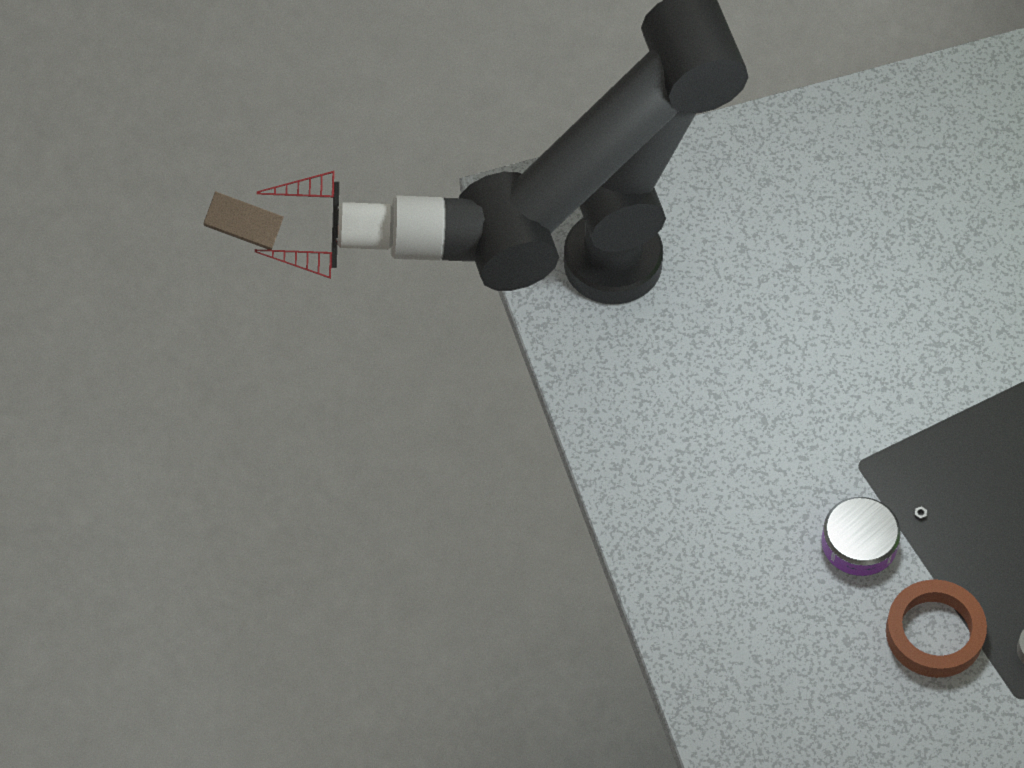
[request] Which is the closer of the two, point (318, 88) or point (658, 272)?
[reply] Point (658, 272).
[request] If I drew a straight line from the can near (860, 536) to point (721, 688), how long would it be?
[reply] 0.23 metres.
[request] Quick one: depth of the box near (243, 220)?
[reply] 2.87 metres.
[request] In this image, is the can near (860, 536) over 1 metre away from the camera? Return a boolean.
[reply] True
[request] does the camera sit more than 6 metres from point (861, 506)
Return a boolean.
[reply] False
